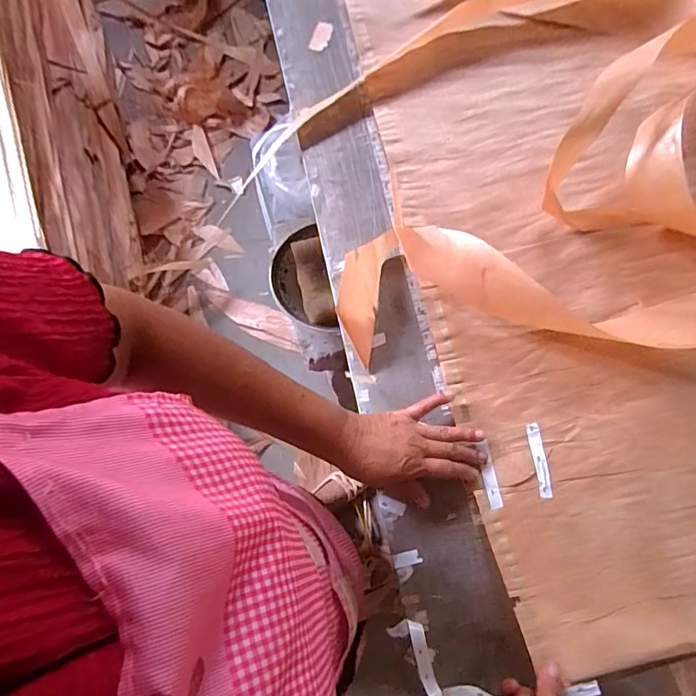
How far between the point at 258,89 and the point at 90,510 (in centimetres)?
180.0

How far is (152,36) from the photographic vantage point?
1824mm

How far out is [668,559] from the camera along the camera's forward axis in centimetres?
41.6

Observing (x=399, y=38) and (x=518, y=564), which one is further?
(x=399, y=38)

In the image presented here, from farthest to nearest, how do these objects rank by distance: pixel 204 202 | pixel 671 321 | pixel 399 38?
pixel 204 202 > pixel 399 38 > pixel 671 321

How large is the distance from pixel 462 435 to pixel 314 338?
327 mm

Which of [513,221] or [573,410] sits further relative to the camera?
[513,221]

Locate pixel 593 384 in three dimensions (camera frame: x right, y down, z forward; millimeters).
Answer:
(269, 41, 470)

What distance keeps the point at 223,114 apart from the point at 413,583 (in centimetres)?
169.7

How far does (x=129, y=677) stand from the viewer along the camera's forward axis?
170 millimetres

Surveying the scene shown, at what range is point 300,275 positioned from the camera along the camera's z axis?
69.3cm

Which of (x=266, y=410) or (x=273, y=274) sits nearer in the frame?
(x=266, y=410)

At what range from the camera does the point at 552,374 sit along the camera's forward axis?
0.480m

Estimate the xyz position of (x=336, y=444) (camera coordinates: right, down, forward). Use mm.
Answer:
(-8, 94, 435)

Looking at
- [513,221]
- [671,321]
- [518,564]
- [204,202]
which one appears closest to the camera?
[518,564]

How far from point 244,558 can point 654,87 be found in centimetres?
69.5

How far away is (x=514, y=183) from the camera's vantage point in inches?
22.01

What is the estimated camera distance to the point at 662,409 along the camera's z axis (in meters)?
0.449

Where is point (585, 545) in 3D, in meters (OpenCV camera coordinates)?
(0.246, 0.205, 0.426)

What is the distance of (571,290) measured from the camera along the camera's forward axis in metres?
0.505

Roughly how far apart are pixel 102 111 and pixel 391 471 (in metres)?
1.570

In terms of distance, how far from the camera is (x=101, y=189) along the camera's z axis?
1456 mm

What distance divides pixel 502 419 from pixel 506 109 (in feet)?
1.275
